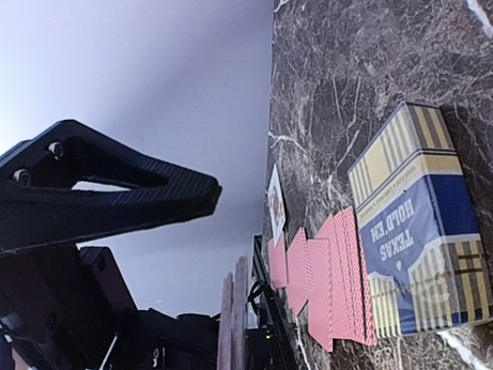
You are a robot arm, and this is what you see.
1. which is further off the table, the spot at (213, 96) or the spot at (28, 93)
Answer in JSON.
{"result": "spot at (28, 93)"}
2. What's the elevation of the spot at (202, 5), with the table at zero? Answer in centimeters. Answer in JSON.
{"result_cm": 9}
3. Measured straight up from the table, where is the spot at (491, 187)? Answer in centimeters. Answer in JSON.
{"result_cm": 0}
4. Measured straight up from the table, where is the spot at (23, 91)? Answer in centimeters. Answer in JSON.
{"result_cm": 35}
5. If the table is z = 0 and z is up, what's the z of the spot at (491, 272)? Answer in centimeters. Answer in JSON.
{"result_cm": 0}
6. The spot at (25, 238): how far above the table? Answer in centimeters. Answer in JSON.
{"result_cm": 16}
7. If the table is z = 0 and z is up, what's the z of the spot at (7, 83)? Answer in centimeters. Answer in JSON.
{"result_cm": 38}
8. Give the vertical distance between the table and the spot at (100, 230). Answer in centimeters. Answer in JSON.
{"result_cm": 13}
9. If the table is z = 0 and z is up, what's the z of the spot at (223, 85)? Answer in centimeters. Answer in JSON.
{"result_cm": 6}
